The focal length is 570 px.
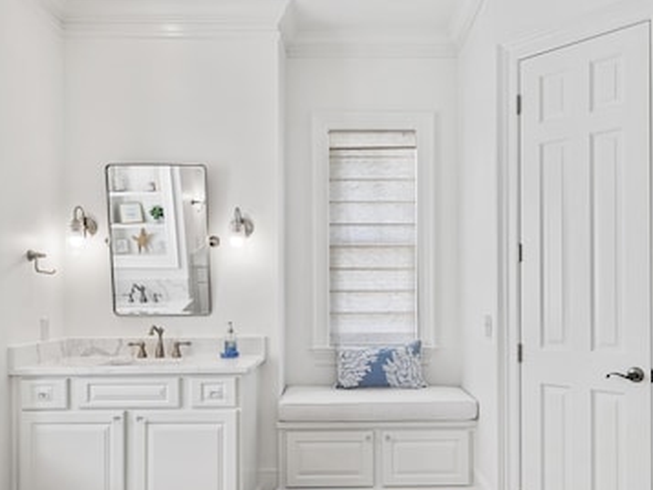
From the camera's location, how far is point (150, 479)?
9.49 ft

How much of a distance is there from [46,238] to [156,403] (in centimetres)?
124

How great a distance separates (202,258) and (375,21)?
6.27 ft

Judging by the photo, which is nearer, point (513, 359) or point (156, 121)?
point (513, 359)

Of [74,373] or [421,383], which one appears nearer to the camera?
[74,373]

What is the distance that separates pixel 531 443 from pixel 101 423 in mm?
2178

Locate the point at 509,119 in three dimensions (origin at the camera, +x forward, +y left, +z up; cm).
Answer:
(290, -94, 63)

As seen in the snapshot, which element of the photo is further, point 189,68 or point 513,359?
point 189,68

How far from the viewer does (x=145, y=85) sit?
146 inches

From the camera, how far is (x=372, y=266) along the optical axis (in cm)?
393

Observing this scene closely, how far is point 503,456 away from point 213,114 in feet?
8.65

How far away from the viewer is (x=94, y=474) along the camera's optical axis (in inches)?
115

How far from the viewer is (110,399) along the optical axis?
2.93m

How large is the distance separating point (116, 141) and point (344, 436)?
7.55ft

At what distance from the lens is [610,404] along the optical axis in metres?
2.45

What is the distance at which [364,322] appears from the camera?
154 inches

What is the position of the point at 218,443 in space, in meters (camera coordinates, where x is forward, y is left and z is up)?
(2.90, 0.55, -1.03)

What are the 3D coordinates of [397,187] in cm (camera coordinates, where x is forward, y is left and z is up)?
(397, -50, 39)

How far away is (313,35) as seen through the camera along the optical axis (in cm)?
398

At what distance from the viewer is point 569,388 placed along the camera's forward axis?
8.48ft

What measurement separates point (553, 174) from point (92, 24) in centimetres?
287
